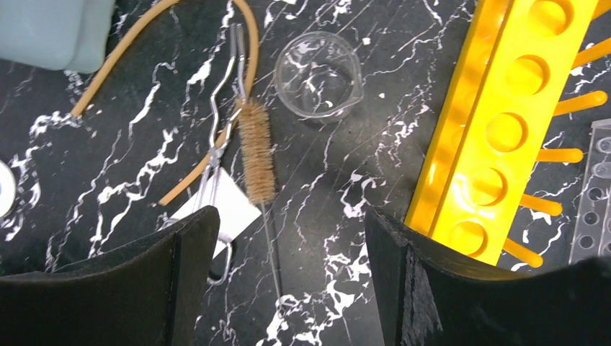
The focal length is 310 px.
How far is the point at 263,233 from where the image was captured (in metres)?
0.294

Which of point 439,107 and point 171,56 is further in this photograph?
point 171,56

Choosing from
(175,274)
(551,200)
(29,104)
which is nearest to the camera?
(175,274)

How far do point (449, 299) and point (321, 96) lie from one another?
234 millimetres

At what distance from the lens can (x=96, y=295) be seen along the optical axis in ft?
0.202

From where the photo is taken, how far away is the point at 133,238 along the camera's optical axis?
0.319m

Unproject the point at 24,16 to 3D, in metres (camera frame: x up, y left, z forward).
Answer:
(0.114, 0.200, 0.220)

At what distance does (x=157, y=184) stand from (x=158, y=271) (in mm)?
248

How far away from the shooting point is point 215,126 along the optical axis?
0.945 feet

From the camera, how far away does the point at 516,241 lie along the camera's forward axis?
256mm

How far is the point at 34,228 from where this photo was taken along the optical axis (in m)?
0.340

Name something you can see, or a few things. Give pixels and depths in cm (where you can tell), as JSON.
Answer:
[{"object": "bristle brush", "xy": [256, 151], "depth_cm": 27.1}, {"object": "amber rubber tube", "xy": [94, 89], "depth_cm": 31.3}, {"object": "clear tube rack", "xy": [594, 187]}, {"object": "yellow rack", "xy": [504, 130], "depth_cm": 17.4}, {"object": "white card", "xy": [224, 205]}, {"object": "clear glass beaker", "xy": [318, 74]}]

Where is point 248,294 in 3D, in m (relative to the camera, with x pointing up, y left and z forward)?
(-0.114, 0.056, 0.300)

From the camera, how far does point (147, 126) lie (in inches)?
12.13

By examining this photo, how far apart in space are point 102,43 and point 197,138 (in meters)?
0.129

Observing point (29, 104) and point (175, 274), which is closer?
point (175, 274)

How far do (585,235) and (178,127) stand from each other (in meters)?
0.361

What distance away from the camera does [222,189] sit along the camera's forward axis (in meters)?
0.296
